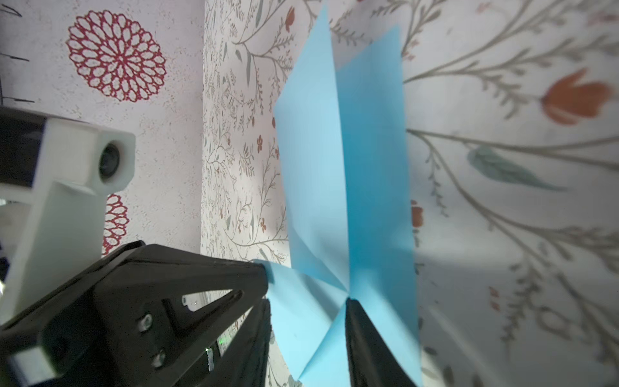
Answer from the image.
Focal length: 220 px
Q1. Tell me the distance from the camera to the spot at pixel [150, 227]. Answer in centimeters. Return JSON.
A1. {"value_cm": 59.8}

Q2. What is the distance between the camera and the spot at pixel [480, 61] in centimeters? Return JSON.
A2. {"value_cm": 6.9}

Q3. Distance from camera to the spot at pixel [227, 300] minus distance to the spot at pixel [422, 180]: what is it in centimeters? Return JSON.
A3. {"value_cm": 5.0}

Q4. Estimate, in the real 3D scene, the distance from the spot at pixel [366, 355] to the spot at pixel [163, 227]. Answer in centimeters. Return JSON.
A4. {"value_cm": 70.2}

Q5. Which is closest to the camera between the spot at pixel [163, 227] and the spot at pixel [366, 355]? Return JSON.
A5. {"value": "spot at pixel [366, 355]"}

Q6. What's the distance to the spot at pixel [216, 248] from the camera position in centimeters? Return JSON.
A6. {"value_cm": 42.8}

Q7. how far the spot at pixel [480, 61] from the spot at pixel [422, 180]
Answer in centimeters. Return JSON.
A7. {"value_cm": 4.0}

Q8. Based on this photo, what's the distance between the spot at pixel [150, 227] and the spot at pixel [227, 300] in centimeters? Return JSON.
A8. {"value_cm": 60.4}

